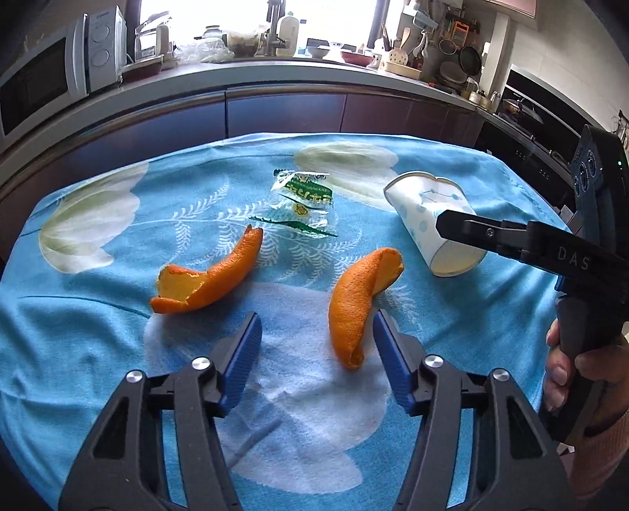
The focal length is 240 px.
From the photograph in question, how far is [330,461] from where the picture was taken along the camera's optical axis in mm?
86

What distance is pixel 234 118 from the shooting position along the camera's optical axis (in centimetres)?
45.5

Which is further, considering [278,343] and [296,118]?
[296,118]

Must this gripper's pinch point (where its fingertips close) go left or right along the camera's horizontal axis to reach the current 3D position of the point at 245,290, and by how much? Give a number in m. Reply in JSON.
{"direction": "left", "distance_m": 0.045}

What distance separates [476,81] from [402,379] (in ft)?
6.845

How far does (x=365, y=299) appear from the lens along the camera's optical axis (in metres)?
0.126

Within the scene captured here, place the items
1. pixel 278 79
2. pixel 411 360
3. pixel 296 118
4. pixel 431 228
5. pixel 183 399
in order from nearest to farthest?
pixel 183 399, pixel 411 360, pixel 431 228, pixel 278 79, pixel 296 118

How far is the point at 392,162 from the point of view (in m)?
0.279

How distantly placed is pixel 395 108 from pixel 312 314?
83.4 cm

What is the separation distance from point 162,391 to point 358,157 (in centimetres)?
28.0

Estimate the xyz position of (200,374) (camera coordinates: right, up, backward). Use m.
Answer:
(-0.039, -0.040, -0.067)

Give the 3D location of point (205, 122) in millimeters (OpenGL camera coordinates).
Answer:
(-238, 281, -421)

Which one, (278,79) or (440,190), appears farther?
(278,79)

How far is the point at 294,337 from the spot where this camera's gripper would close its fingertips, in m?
0.017

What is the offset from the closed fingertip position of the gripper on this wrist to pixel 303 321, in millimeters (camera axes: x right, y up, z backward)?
(-8, -5, -8)

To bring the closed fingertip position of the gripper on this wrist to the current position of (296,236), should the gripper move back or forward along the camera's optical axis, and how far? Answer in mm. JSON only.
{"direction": "forward", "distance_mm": 52}

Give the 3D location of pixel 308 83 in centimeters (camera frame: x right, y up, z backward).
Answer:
(-2.1, 42.3, -49.0)

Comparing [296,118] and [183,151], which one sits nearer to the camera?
[183,151]

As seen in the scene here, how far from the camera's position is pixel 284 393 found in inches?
4.24

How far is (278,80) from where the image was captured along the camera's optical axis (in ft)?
1.451

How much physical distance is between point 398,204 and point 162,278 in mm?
178

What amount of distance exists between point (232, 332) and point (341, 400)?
0.070 metres

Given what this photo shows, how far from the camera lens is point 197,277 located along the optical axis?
0.413 ft

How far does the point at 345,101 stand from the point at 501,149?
107.3 cm

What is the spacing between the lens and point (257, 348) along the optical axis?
114 mm

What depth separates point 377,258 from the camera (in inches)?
5.62

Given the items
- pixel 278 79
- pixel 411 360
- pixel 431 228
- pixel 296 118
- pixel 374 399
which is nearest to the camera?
pixel 411 360
